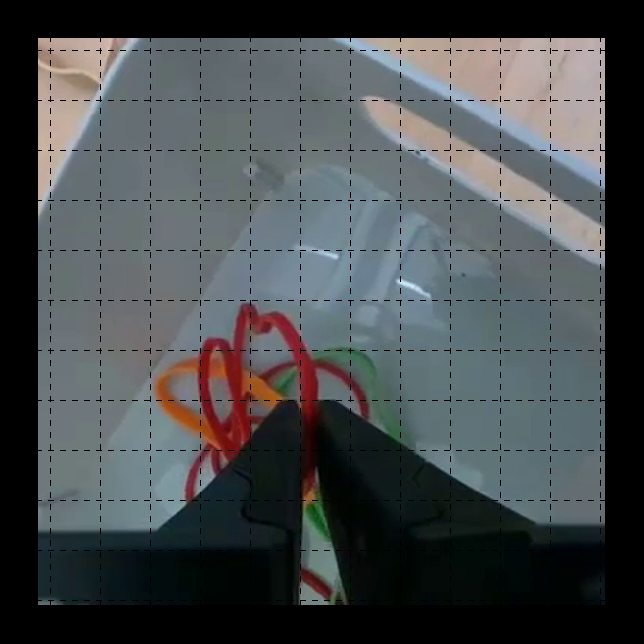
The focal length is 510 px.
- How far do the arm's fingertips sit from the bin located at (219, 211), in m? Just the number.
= 0.074
